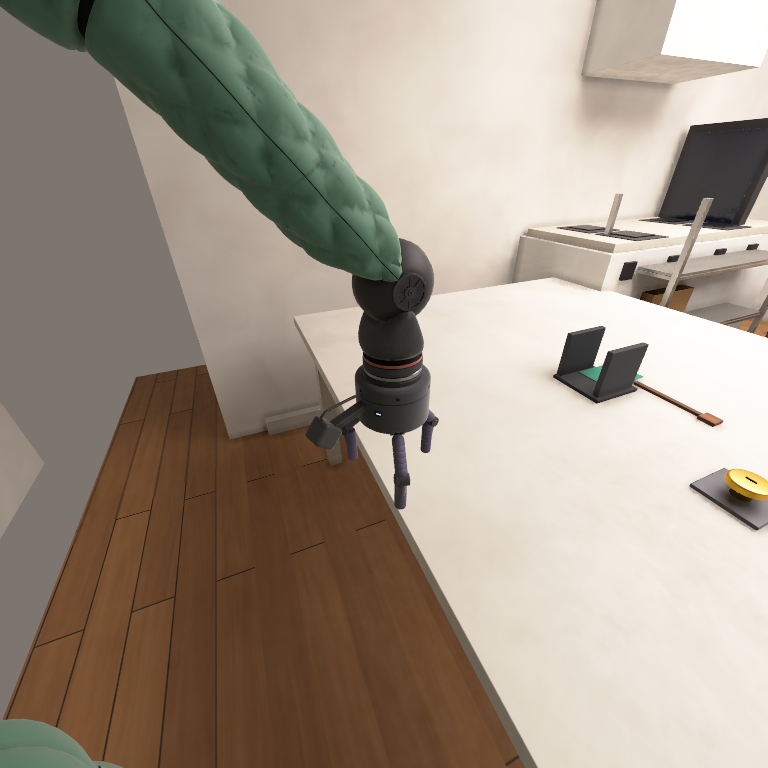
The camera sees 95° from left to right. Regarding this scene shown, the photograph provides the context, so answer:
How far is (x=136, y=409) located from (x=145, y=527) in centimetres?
100.0

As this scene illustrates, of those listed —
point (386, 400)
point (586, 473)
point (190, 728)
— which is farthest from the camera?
point (190, 728)

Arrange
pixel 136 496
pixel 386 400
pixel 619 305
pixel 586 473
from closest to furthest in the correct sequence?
pixel 386 400
pixel 586 473
pixel 619 305
pixel 136 496

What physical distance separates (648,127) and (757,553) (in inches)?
94.64

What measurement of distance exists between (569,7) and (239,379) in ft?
7.314

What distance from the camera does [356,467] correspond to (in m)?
1.699

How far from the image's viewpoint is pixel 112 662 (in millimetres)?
1036

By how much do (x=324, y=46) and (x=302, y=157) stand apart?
1509 millimetres

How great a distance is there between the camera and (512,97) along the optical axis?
160.0 centimetres

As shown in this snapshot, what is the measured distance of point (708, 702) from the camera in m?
0.375

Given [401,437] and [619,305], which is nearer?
[401,437]

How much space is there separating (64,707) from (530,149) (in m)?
2.730

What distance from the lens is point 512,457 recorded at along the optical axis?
0.696 m

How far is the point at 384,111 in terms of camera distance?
1.434 m

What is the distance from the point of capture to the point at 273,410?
1908mm

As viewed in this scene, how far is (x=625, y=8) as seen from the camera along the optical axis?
4.746 ft

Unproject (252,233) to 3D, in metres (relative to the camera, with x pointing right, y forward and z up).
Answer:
(-0.551, 1.463, 0.631)

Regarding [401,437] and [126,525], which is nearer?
[401,437]

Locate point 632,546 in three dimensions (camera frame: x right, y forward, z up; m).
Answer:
(0.377, 0.529, -0.246)

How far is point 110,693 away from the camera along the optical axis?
3.197 ft

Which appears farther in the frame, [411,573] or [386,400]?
[411,573]

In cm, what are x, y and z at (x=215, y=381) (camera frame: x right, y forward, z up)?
(-82.4, 170.7, 1.2)

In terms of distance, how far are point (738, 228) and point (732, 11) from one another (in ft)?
2.975
